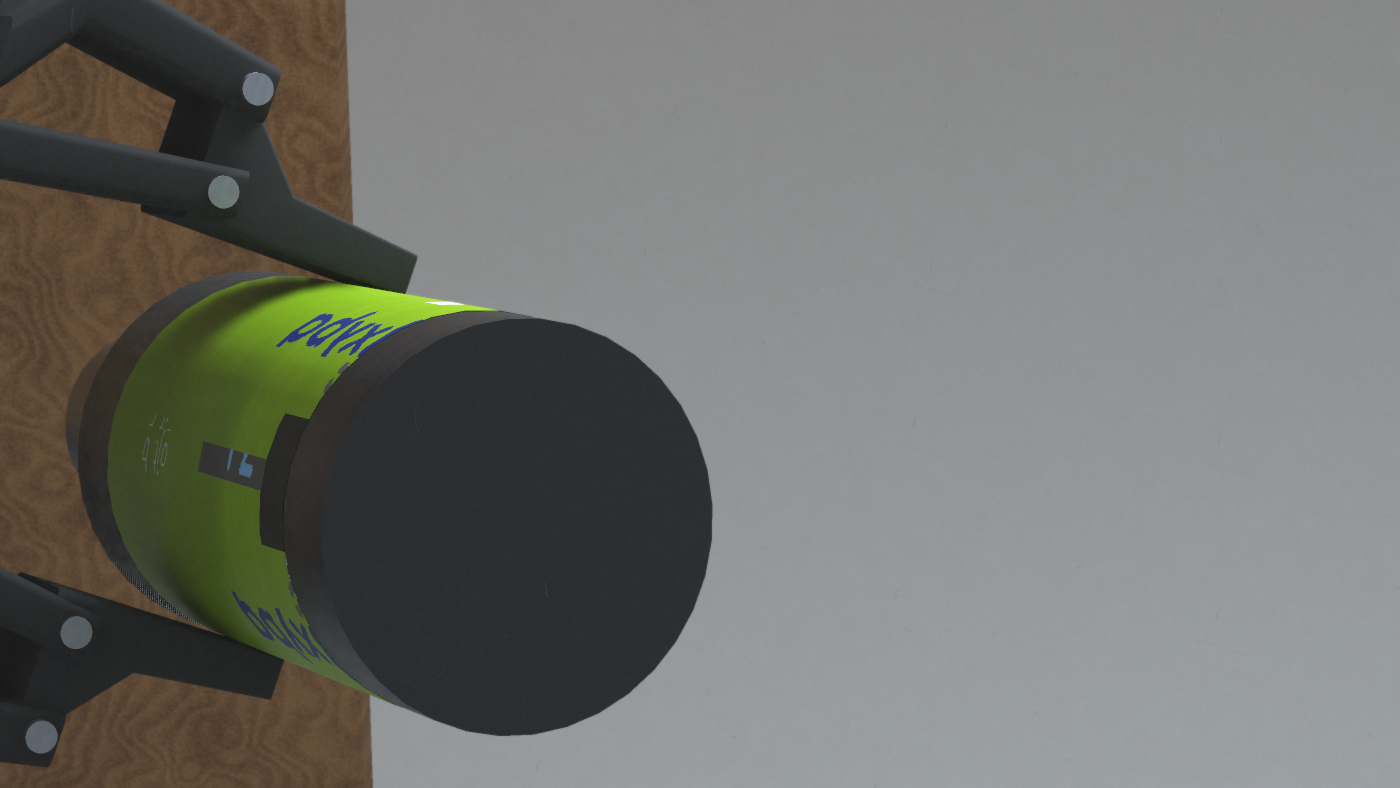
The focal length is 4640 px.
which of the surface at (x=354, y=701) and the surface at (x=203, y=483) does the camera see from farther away The surface at (x=354, y=701)
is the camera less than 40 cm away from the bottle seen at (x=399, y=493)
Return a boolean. False
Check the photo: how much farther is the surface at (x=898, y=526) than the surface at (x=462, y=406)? ~178.5 cm
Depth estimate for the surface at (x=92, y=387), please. ~67.9 cm
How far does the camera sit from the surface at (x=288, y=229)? ~64.7 cm
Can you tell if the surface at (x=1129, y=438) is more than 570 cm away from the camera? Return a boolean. False
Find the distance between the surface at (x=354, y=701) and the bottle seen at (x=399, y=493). ~128.7 cm
